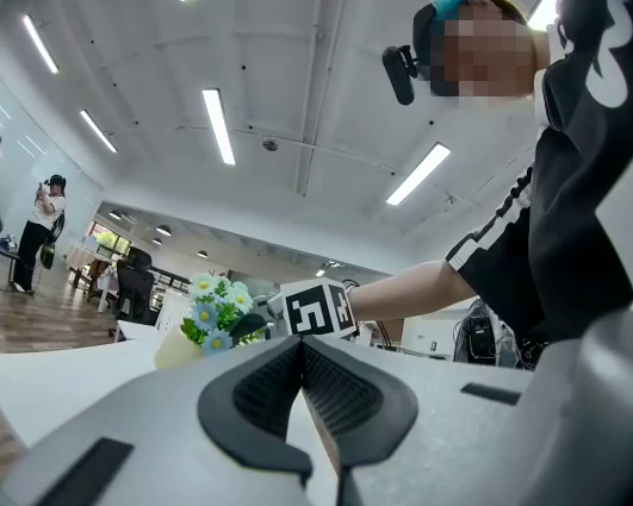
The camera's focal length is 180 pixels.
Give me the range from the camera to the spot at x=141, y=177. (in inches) Around 125.4 inches.
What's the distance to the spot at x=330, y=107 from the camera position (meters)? Looks like 1.896 meters.
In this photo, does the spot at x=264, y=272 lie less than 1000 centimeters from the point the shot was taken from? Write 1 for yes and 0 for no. 1
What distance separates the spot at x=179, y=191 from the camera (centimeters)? It's roughly 328.8 centimeters from the lens.
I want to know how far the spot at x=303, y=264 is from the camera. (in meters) Estimated at 5.637 meters.
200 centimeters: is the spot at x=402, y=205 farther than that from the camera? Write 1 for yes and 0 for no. 1
